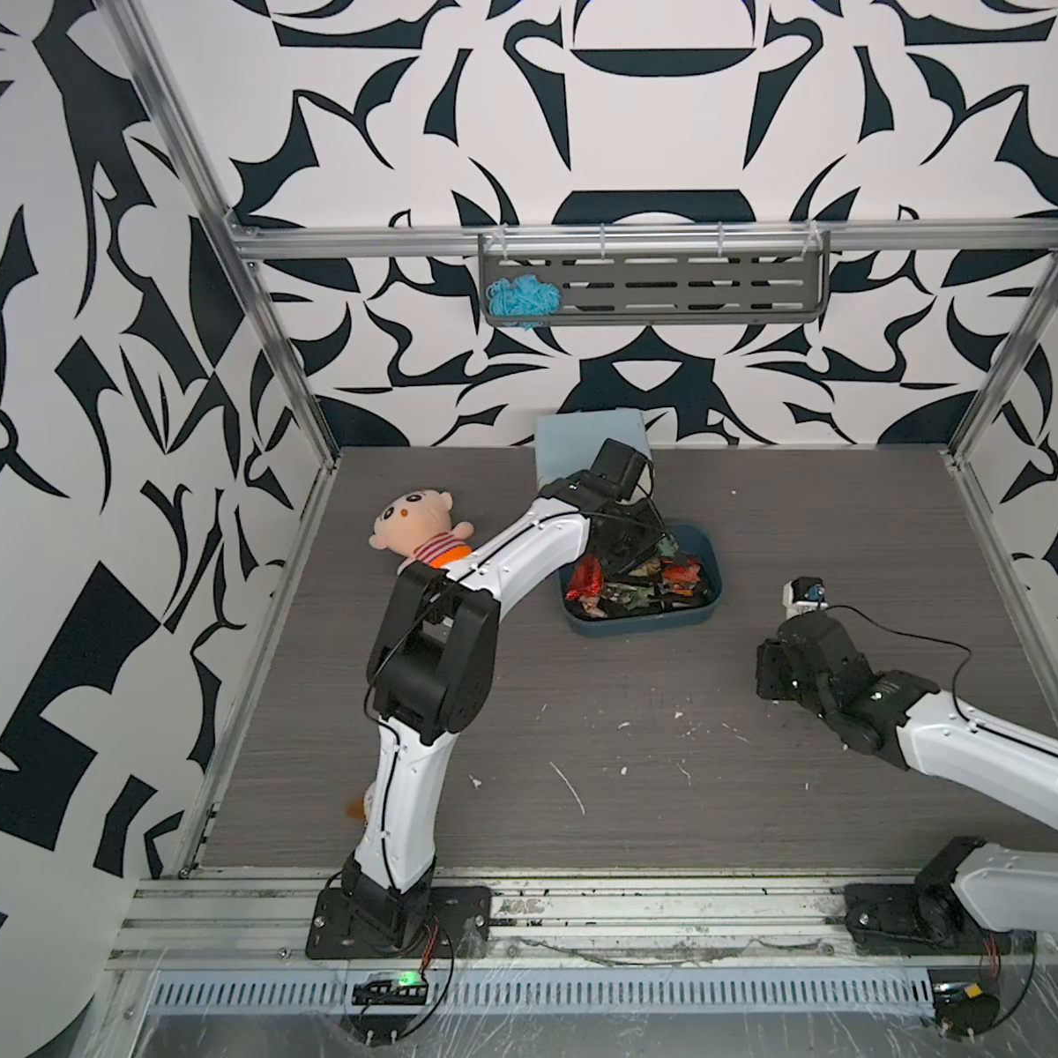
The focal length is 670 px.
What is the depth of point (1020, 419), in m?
1.106
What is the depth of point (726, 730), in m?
0.897
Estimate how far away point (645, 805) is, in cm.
84.3
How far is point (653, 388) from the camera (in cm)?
117.3
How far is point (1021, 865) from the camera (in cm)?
60.4
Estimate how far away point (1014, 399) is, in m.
1.124
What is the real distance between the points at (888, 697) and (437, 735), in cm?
41.1
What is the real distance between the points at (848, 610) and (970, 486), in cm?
62.3
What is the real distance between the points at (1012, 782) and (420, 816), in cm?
50.4
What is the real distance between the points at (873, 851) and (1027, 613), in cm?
50.1
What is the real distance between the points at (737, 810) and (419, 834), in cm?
40.2
